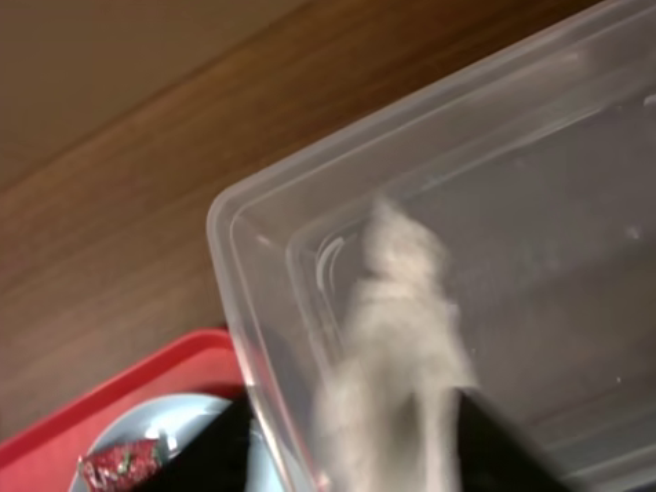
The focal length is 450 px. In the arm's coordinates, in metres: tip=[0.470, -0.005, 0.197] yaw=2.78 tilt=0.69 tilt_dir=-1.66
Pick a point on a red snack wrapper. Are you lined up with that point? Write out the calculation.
Red snack wrapper: pixel (116, 469)
Spot straight below the gripper: (421, 368)
Gap right in the image ≈ -0.209 m
Gap up in the image ≈ -0.070 m
Image right, in the arm's axes = (cos(yaw), sin(yaw)) = (cos(2.78), sin(2.78)) = (-0.935, 0.354)
Image up, in the arm's axes = (-sin(yaw), cos(yaw)) = (-0.354, -0.935)
Move = gap right · image right + gap up · image up = -0.209 · (-0.935, 0.354) + (-0.070) · (-0.354, -0.935) = (0.220, -0.009) m
Goal = tip + move = (0.470, -0.005) + (0.220, -0.009) = (0.690, -0.014) m
Distance to move = √(0.220² + (-0.009)²) = 0.220 m
Lined up (within 0.02 m)? 0.220 ≥ 0.02, so no
